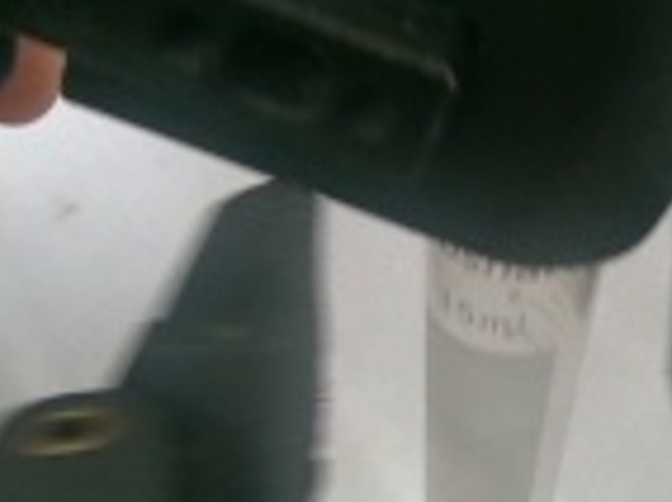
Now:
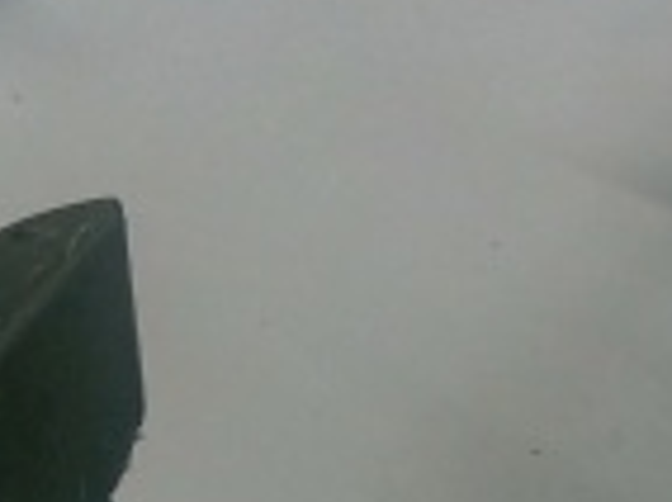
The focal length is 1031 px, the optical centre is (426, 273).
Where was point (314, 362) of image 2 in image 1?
out of view
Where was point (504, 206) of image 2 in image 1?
out of view
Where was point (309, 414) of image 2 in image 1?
out of view
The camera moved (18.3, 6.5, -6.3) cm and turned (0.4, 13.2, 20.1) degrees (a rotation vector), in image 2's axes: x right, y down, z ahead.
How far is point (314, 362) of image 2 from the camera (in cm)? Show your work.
In image 1: out of view, so can't triangulate
Depth ≈ 19.8 cm
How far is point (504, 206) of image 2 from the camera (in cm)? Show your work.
In image 1: out of view, so can't triangulate
Depth ≈ 21.6 cm
